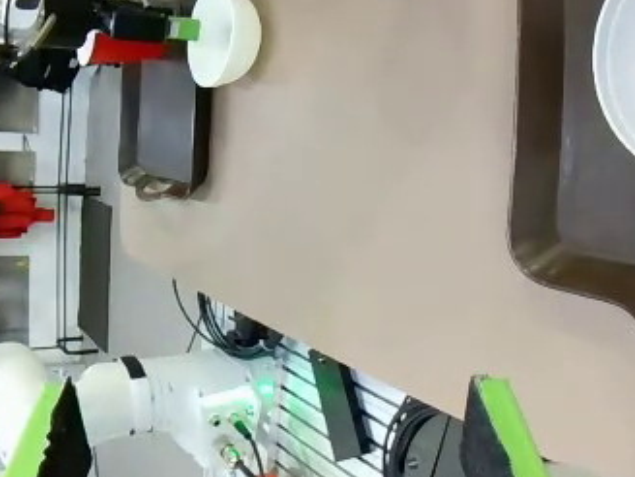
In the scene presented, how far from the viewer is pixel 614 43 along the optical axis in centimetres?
34.2

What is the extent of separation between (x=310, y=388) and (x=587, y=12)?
2.124 ft

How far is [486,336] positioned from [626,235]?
13.5 centimetres

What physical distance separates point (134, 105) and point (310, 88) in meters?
0.478

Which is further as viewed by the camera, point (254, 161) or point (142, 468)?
point (142, 468)

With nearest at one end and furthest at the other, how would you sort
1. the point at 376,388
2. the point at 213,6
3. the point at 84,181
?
the point at 213,6
the point at 376,388
the point at 84,181

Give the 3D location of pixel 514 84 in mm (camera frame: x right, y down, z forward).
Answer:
(133, -102, 454)

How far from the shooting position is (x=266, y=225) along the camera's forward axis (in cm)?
73.2

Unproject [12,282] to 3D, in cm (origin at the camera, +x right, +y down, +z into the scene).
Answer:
(-184.4, 28.3, 400.0)

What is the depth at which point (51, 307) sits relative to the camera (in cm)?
413.2

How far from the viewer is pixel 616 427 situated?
15.51 inches

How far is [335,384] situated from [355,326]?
0.914 ft

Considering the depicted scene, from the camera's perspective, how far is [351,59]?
602 millimetres

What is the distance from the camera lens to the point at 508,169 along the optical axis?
0.463m

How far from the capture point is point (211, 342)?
107.2 centimetres

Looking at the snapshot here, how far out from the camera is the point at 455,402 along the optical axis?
1.671 feet

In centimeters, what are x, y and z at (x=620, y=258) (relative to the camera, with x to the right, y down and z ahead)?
(17.9, 1.4, 38.9)

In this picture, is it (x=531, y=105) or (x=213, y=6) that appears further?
(x=213, y=6)

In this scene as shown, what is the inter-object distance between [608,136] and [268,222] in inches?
15.95

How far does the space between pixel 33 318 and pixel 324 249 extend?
12.785ft

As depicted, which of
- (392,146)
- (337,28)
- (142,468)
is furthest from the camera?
(142,468)

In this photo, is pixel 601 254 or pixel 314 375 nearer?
pixel 601 254

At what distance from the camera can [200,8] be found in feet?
2.421
